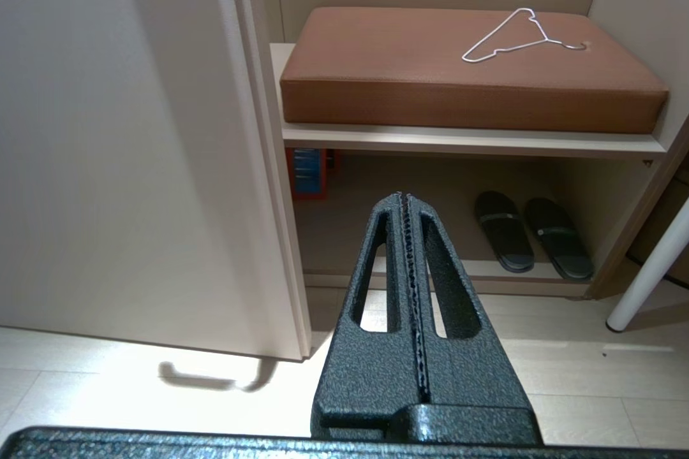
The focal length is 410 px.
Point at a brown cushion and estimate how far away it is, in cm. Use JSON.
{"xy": [376, 71], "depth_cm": 74.6}
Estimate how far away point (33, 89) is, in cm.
52.1
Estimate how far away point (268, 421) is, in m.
0.811
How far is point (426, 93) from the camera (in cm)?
73.7
